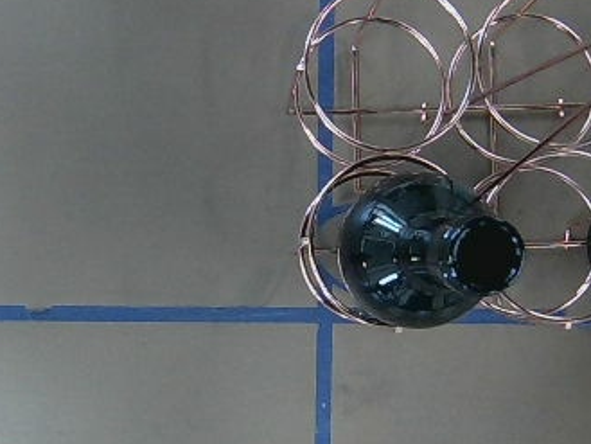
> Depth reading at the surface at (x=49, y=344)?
Roughly 51.9 cm.
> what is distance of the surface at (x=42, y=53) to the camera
Roughly 53.1 cm.
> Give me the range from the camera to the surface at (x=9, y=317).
Roughly 51.8 cm.
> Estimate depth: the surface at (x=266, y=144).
Roughly 53.6 cm.
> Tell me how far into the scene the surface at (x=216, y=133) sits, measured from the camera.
Roughly 53.4 cm.
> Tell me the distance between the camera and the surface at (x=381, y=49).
Roughly 54.5 cm.
